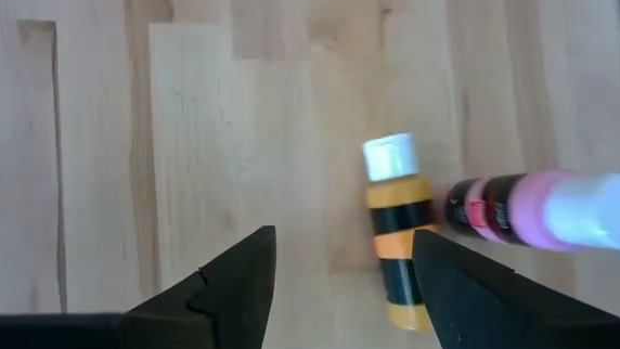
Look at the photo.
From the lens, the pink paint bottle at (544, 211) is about 13.1 cm away.
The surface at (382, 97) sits 20.9 cm from the camera.
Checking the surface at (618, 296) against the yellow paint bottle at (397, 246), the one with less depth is the yellow paint bottle at (397, 246).
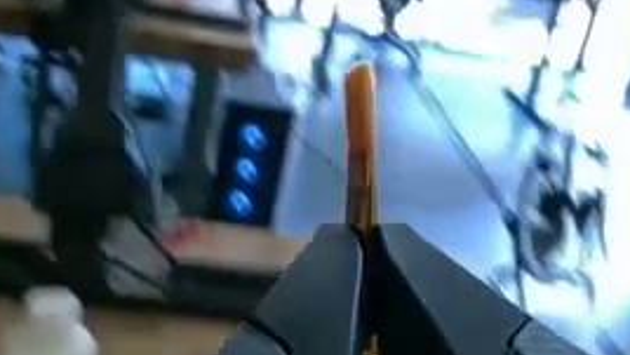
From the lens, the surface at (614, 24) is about 453.2 cm away.
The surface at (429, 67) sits 462.2 cm from the camera.
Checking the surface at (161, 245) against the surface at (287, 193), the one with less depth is the surface at (161, 245).
